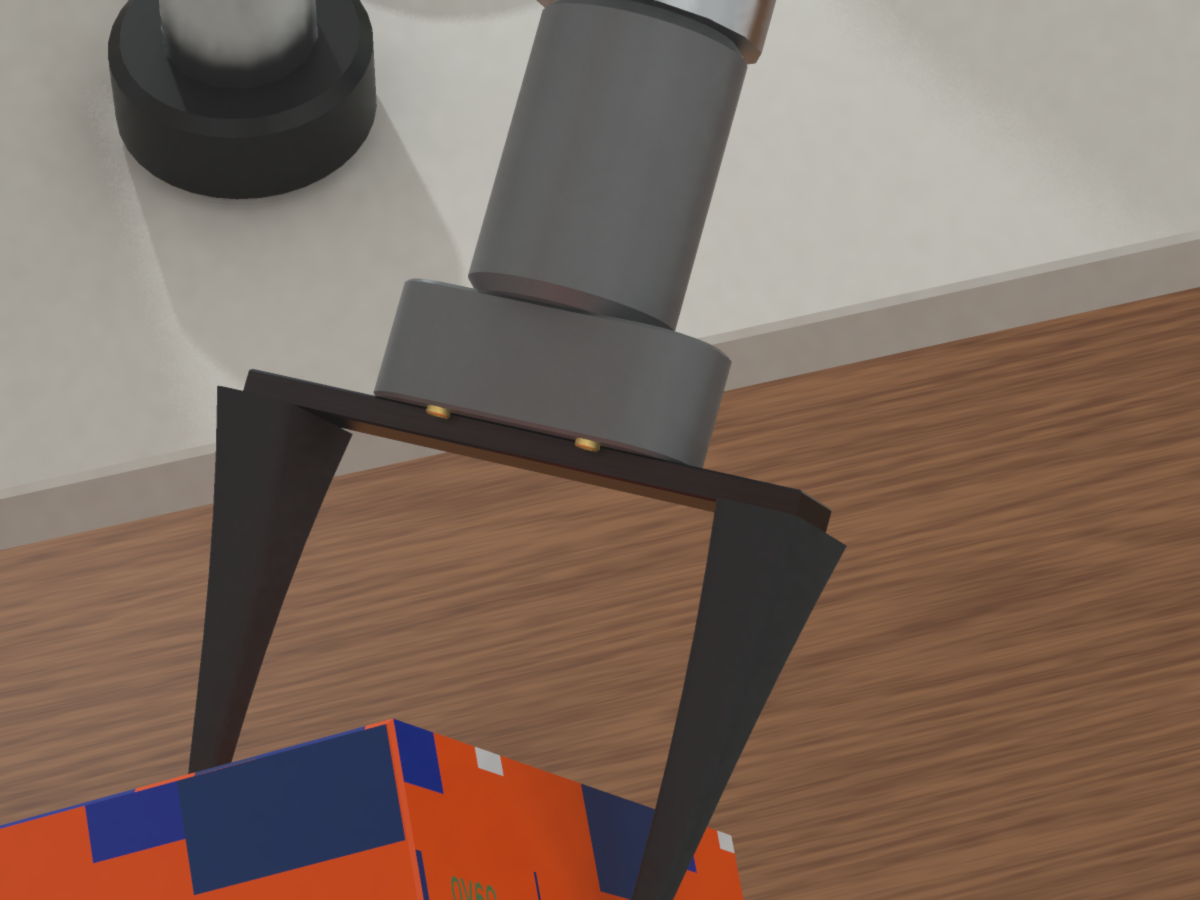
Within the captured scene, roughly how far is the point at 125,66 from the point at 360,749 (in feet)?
1.75

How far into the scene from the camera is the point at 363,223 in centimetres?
116.8

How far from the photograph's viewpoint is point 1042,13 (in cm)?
123.1

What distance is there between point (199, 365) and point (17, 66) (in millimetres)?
144

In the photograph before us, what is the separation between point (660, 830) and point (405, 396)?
0.10 metres

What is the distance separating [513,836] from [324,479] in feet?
0.38

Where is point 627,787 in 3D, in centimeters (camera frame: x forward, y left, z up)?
(184.2, -1.3, -16.5)

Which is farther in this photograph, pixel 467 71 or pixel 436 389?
pixel 467 71

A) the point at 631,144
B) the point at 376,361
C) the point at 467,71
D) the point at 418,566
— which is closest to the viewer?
the point at 631,144

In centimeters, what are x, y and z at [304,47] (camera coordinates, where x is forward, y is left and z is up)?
(116.0, 9.1, 12.4)

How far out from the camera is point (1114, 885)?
1807mm

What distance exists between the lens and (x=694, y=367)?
74.9 cm

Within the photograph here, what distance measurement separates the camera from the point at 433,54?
1217 millimetres

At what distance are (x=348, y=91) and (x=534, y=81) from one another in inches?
15.84

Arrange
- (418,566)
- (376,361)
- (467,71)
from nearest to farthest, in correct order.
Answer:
(376,361) < (467,71) < (418,566)

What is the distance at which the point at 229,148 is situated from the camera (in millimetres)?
1152

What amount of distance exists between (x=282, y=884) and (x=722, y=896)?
0.17 meters

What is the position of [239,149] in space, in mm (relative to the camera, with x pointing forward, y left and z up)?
(1152, 110, 92)

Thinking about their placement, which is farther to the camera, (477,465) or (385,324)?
(477,465)

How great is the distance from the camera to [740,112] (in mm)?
1200

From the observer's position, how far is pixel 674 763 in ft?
2.41

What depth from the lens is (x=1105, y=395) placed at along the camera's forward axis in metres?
2.01
